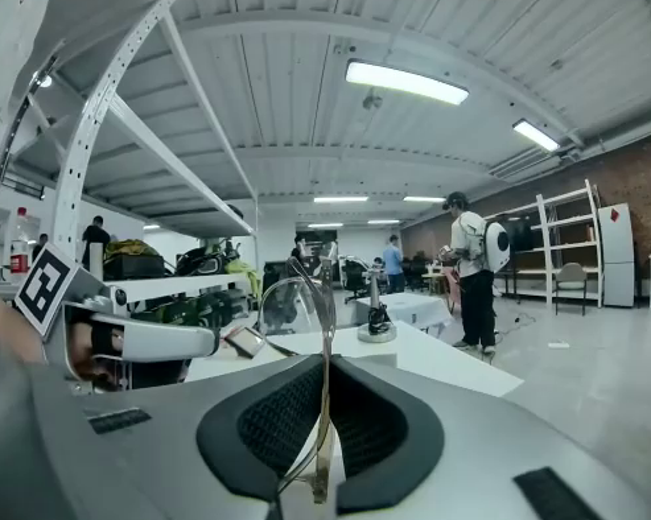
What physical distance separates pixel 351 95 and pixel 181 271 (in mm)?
2393

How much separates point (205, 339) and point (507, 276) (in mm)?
4982

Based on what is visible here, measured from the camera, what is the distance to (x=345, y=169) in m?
3.541

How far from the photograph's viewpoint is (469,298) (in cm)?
169.4

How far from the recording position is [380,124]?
2.329 meters

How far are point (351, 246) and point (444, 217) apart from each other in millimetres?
2473

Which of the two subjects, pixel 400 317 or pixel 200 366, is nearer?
pixel 200 366

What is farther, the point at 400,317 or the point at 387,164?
the point at 387,164

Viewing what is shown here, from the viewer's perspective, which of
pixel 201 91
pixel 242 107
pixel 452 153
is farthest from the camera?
pixel 452 153

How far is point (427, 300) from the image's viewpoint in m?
1.657

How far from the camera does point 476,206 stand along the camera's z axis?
425.1 centimetres

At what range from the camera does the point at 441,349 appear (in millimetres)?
525

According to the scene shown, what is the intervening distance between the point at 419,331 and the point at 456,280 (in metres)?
2.666

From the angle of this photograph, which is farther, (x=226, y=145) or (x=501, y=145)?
(x=501, y=145)

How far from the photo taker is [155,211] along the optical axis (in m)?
1.000

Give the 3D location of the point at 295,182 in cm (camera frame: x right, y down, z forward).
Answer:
(-64.3, -161.7, 398.3)

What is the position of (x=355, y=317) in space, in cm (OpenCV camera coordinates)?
(31.3, 59.8, 201.4)

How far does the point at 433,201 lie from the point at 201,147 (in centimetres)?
487.8

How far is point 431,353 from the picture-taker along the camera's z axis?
0.514m

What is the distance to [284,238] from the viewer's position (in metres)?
4.736

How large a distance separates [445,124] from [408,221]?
3.016 m

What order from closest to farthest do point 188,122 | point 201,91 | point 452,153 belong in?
point 201,91 → point 188,122 → point 452,153

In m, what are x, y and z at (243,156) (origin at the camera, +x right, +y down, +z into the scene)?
(-1.202, -1.502, 2.591)
